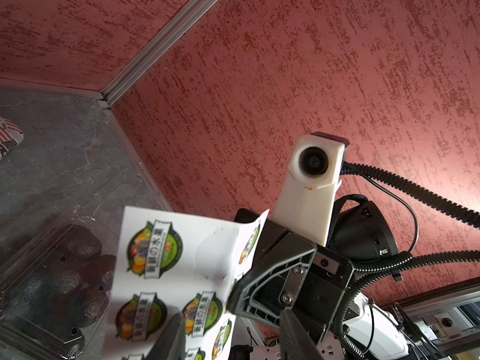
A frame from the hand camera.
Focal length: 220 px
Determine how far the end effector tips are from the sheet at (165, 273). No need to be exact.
approx 4 cm
